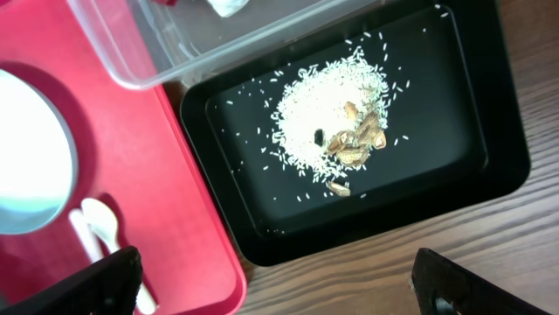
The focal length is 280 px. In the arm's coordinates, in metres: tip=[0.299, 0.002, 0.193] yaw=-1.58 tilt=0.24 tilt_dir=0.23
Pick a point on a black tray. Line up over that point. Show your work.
Black tray: at (460, 163)
Going straight down, the gripper lands at: (288, 153)
Gap right in the picture ≈ 0.170 m
Gap up in the picture ≈ -0.006 m
Picture right, in the arm's axes = (cos(yaw), sin(yaw)) = (cos(-1.58), sin(-1.58)) = (-0.009, -1.000)
Picture up, in the arm's axes = (-sin(yaw), cos(yaw)) = (1.000, -0.009)
Move = gap right × picture right + gap up × picture up = 0.170 × (-0.009, -1.000) + (-0.006) × (1.000, -0.009) = (-0.008, -0.170) m
Target = tip + move = (0.299, 0.002) + (-0.008, -0.170) = (0.291, -0.168) m
Length of the move = √((-0.008)² + (-0.170)²) = 0.170 m
Lined up to begin with (within 0.02 m)? 0.170 ≥ 0.02, so no
